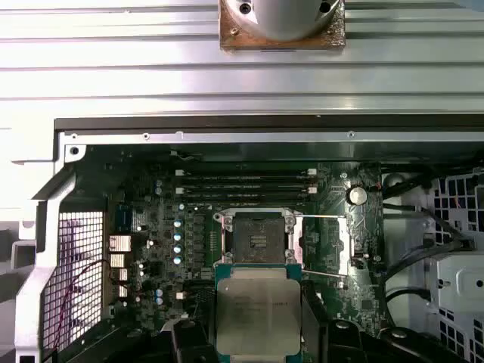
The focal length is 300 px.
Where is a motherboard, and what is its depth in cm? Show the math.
Location: (174, 207)
Edges: (111, 243), (383, 246)
Span in pixels = √((383 − 111)² + (246 − 243)²) = 272 px
Real span ≈ 30.0 cm
Distance = focal length × real span / span in pixels = 300 × 30.0 / 272 = 33.1 cm
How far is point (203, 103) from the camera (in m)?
0.378
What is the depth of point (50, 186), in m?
0.210
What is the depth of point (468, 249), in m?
0.273
